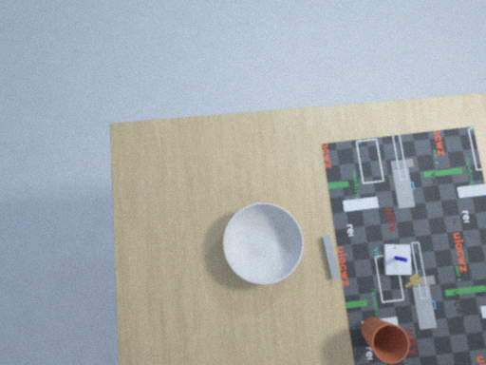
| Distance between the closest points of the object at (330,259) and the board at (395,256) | 4.4 inches |
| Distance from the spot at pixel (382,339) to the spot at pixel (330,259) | 8.3 inches |
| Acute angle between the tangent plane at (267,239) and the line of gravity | 90° |
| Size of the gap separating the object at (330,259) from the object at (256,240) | 2.5 inches |
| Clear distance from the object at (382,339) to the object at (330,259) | 4.4 inches |
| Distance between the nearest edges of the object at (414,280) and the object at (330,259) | 6.2 inches |
